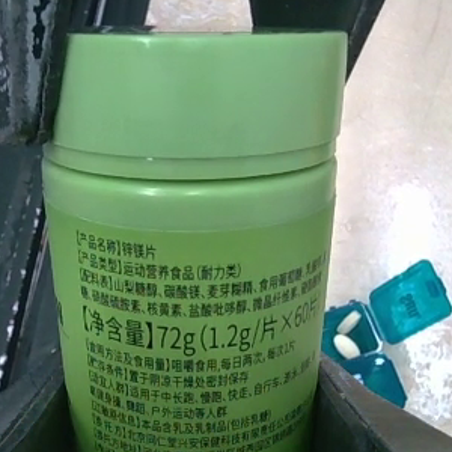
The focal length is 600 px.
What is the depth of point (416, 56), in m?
0.355
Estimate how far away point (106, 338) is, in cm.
9.2
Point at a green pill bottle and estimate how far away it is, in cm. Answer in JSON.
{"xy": [189, 163], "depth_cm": 7.8}
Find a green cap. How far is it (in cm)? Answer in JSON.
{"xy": [154, 103], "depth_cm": 7.5}
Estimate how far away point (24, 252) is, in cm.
35.3
